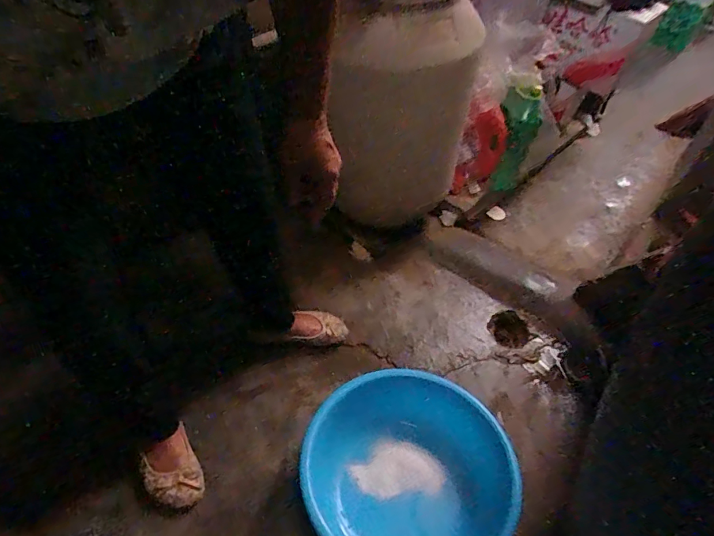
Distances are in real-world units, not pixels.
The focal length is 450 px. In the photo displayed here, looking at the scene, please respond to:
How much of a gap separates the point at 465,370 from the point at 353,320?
29.7 centimetres

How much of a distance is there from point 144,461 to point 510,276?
104.2 cm

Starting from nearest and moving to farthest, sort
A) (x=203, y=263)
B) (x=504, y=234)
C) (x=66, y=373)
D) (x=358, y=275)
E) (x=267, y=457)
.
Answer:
1. (x=66, y=373)
2. (x=267, y=457)
3. (x=203, y=263)
4. (x=358, y=275)
5. (x=504, y=234)

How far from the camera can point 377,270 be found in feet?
3.972

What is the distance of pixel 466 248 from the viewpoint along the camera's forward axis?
1.301m

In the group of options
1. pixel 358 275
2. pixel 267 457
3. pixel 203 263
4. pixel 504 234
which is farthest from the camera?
pixel 504 234

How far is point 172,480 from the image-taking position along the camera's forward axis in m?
0.784

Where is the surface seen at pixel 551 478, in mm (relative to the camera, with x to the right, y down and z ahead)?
(415, 450, 929)

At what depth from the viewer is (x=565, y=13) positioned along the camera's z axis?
145.2cm

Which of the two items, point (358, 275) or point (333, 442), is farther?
point (358, 275)

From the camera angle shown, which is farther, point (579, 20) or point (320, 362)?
point (579, 20)

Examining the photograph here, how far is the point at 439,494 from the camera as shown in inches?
33.18

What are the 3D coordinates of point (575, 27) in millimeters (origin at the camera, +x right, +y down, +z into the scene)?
(682, -744, 1427)

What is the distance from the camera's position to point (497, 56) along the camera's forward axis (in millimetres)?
1226

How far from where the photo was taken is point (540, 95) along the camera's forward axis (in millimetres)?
1260

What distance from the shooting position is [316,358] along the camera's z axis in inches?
39.83

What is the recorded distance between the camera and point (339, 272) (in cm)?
118.9

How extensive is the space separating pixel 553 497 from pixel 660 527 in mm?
195

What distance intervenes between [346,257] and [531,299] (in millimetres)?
513

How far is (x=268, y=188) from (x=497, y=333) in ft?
2.189

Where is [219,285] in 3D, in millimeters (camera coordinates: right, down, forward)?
(-307, 42, 1008)

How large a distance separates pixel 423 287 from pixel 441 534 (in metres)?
0.588
